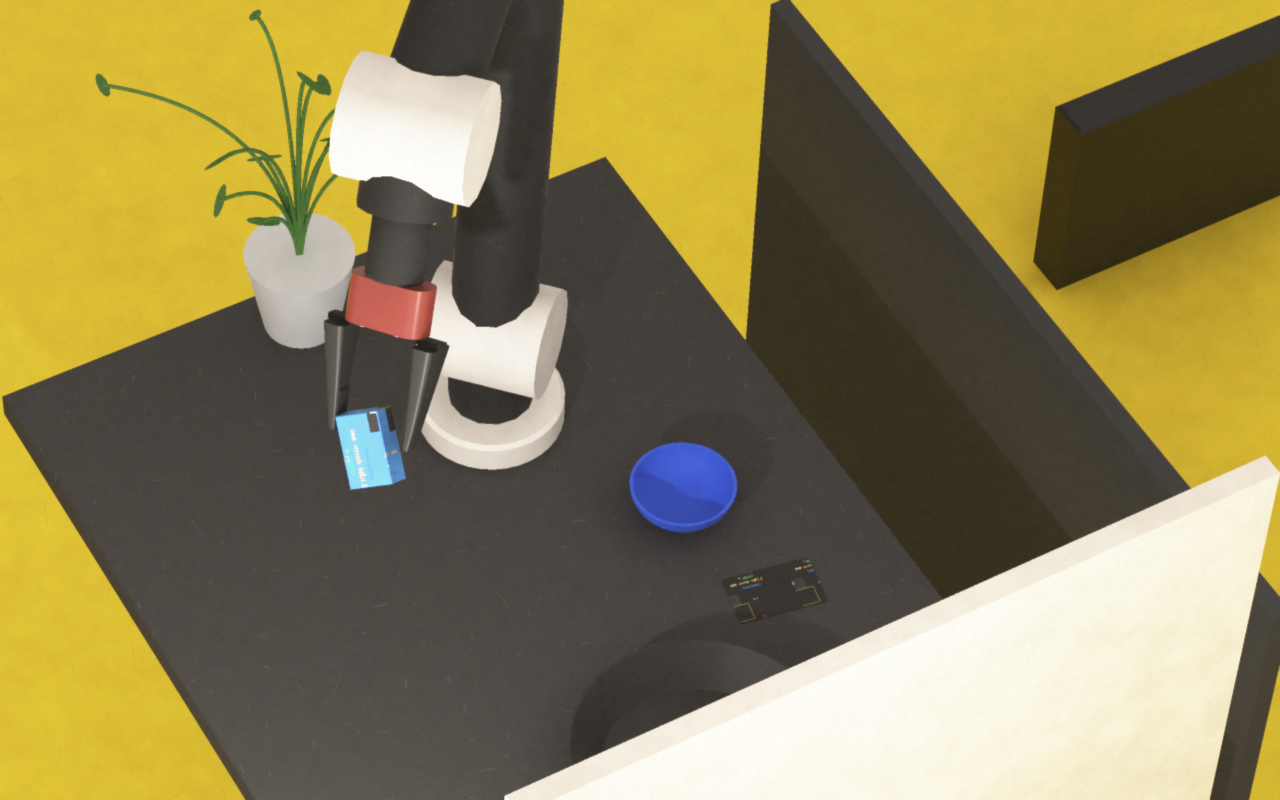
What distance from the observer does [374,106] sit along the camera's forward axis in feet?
12.504

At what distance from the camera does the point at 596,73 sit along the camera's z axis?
5.745 m

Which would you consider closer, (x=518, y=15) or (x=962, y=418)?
(x=518, y=15)

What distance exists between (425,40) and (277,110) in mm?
1868

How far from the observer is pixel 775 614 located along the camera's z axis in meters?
4.278

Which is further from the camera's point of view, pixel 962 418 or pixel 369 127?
pixel 962 418

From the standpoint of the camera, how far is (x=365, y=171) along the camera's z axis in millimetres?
3837

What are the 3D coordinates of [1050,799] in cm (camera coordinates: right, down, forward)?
(33.7, 32.8, 382.0)

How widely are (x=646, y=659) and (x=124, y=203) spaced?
5.221ft

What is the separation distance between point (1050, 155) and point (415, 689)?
1486 millimetres

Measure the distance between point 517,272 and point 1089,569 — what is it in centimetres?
83.2

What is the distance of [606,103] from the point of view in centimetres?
571.3

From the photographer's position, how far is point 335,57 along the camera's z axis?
5.749 m

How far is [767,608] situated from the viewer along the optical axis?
4282mm

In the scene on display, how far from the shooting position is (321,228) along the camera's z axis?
4440mm

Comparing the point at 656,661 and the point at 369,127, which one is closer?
the point at 369,127

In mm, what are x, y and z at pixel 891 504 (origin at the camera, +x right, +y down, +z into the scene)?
(261, 108, 4828)

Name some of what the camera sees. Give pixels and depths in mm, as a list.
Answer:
- box (370, 447): 3926 mm
